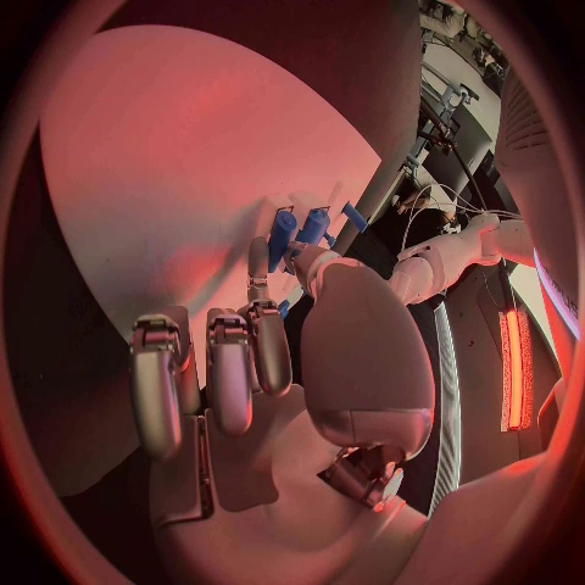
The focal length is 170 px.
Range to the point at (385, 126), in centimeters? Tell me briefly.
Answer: The distance between the lens and the point at (385, 126) is 16.7 cm.
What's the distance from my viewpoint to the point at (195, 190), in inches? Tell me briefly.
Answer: Relative to the camera, the point at (195, 190) sits at a depth of 2.5 in.
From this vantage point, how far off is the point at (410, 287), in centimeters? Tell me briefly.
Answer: Along the camera's viewing axis, the point at (410, 287) is 29.0 cm out.
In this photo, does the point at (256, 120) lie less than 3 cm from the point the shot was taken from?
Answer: no
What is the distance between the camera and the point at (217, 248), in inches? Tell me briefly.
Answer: The estimated depth of the point at (217, 248) from the camera is 4.0 in.
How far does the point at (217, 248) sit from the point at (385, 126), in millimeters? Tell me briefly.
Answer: The distance from the point at (385, 126) to the point at (217, 248) is 263 mm.
